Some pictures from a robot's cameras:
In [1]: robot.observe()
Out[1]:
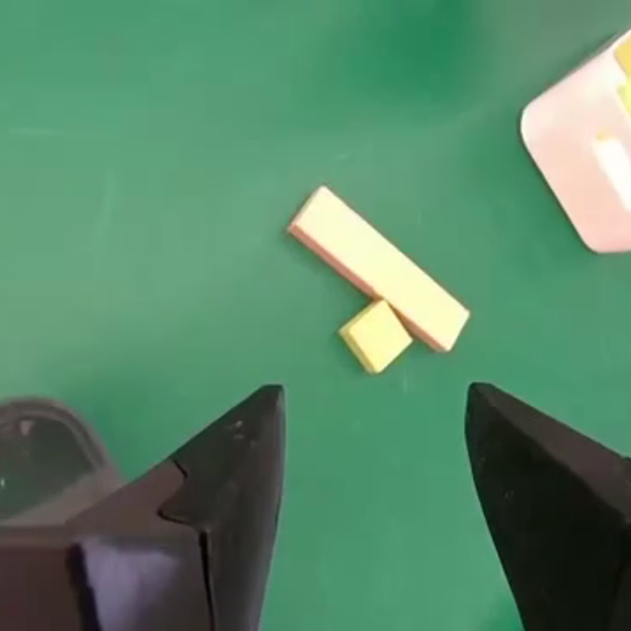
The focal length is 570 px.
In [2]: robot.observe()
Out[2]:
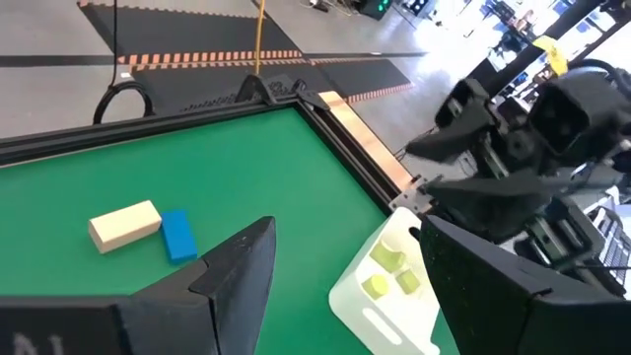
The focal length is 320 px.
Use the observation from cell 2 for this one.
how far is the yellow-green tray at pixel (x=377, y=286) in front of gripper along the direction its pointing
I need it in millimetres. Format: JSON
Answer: {"result_mm": 239}
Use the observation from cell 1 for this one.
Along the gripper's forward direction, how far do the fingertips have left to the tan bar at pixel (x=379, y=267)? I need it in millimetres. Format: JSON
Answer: {"result_mm": 221}
